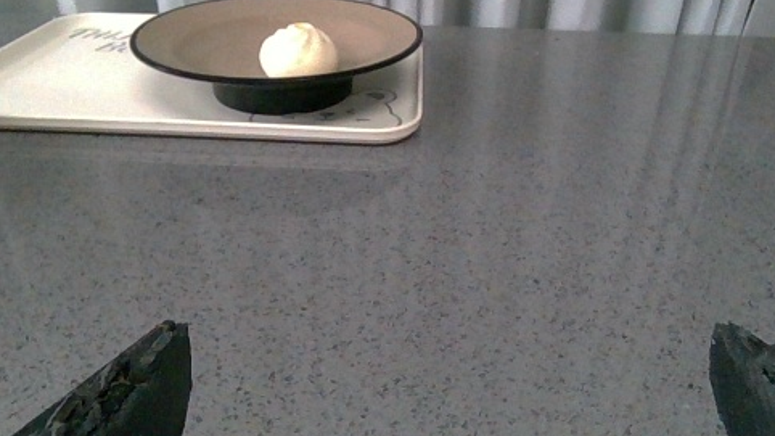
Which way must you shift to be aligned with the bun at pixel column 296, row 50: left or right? My answer: left.
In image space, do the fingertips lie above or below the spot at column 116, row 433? The fingertips appear above the spot at column 116, row 433 in the photo.
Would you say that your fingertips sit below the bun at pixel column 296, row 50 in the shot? Yes.
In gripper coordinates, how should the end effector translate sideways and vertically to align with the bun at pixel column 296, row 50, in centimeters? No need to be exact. The gripper should go 7 cm to the left and 7 cm down.
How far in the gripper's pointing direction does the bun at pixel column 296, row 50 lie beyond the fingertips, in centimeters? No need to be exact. Still 38 cm.
